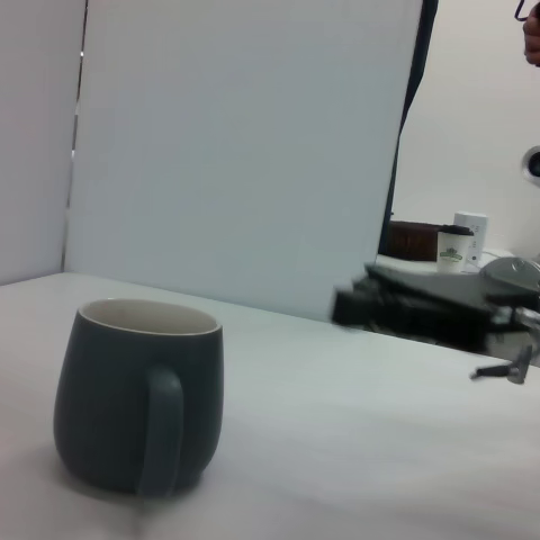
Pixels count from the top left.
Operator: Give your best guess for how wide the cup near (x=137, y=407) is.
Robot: 9.9cm.
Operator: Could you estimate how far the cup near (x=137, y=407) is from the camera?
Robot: 38.2cm.
